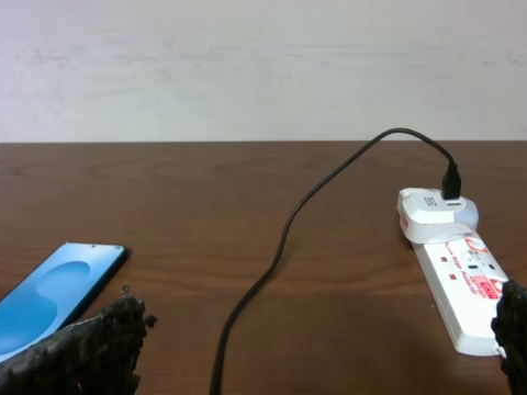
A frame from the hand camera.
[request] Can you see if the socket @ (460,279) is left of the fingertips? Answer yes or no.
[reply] no
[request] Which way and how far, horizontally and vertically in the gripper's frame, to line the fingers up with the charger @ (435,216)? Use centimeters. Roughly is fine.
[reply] 12 cm to the right, then 8 cm down
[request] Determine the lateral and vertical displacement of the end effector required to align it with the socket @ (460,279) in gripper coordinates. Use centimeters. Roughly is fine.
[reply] 13 cm to the right, then 11 cm down
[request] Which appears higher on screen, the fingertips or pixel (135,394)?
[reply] the fingertips
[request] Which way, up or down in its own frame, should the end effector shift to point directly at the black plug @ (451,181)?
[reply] down
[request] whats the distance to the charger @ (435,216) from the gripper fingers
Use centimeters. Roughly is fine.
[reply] about 26 cm
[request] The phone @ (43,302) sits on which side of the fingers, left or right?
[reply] left
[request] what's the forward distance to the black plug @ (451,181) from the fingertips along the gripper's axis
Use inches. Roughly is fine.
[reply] about 9 in
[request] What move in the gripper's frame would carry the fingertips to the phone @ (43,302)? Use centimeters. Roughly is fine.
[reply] 23 cm to the left, then 14 cm down, then 16 cm forward
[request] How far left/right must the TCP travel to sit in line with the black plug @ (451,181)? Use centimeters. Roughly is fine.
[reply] 13 cm to the right
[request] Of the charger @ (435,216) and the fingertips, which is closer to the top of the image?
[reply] the charger @ (435,216)
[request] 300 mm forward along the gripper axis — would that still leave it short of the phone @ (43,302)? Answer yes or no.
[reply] no
